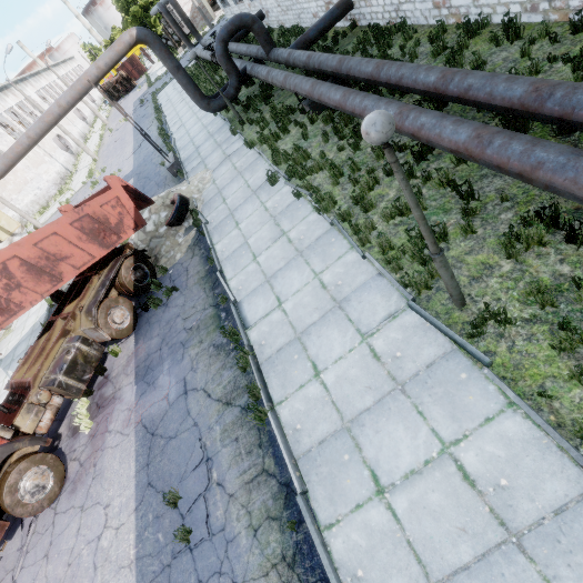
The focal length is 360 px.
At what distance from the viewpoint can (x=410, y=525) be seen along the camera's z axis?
4509mm

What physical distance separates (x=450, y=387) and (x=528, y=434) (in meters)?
0.96

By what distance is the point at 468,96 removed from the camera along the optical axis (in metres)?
6.52

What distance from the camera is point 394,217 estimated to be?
7.32 meters

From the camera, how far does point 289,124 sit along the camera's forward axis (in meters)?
12.8

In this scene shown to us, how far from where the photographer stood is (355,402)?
5699 mm

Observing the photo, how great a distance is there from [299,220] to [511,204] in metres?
4.61

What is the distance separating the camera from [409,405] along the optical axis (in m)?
5.26

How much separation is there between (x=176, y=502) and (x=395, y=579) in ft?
12.6

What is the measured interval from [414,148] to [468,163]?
1513 mm

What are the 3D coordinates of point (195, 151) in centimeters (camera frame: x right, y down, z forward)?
(-482, -705, 1717)

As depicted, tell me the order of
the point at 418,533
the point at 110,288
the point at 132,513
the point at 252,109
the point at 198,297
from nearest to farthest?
the point at 418,533, the point at 132,513, the point at 198,297, the point at 110,288, the point at 252,109

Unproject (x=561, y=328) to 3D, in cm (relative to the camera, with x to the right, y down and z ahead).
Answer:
(335, 44, 473)

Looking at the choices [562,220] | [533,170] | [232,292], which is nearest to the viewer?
[533,170]

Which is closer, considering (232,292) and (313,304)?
(313,304)

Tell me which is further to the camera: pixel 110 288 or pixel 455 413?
pixel 110 288

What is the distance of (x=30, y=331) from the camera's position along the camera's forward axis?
15.9 m

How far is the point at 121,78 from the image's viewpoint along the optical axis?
166 feet

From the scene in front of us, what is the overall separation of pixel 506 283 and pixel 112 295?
402 inches

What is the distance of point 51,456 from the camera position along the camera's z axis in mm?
8188

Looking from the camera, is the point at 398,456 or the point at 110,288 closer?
the point at 398,456

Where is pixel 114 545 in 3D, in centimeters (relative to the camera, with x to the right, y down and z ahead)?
(-330, 471, 664)

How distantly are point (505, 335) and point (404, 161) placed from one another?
474 centimetres
